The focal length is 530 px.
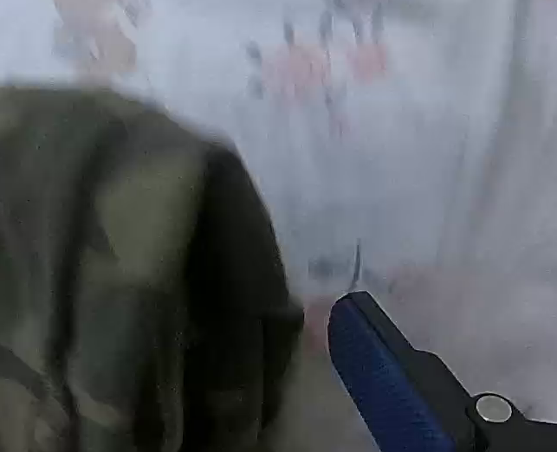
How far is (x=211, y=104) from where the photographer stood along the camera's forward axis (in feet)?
0.53

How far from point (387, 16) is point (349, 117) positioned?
2.7cm

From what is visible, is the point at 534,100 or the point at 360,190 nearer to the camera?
the point at 534,100

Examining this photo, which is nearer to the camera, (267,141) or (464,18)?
(464,18)

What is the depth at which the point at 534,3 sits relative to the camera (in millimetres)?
104

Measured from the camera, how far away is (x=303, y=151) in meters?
0.14

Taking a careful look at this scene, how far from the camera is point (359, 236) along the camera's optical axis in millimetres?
137

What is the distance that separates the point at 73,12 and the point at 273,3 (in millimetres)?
98

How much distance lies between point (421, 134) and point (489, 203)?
0.078 ft

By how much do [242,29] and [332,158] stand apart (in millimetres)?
48

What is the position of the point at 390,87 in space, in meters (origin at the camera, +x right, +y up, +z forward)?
(0.029, 0.033, 0.128)

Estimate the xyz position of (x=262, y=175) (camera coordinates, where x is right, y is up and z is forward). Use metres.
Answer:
(-0.004, 0.014, 0.152)

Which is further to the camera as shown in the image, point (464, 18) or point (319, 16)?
point (319, 16)

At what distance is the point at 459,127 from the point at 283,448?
99 millimetres

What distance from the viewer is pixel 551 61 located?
0.344 ft

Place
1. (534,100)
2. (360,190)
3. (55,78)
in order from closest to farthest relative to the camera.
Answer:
(534,100), (360,190), (55,78)

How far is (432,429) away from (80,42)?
0.610ft

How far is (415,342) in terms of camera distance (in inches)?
5.11

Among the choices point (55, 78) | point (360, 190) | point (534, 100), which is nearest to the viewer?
point (534, 100)

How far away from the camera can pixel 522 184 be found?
113mm

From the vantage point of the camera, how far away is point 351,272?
0.455ft

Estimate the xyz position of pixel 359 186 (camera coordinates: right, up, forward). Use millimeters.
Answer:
(21, 10, 136)

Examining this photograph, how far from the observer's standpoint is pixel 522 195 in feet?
0.37
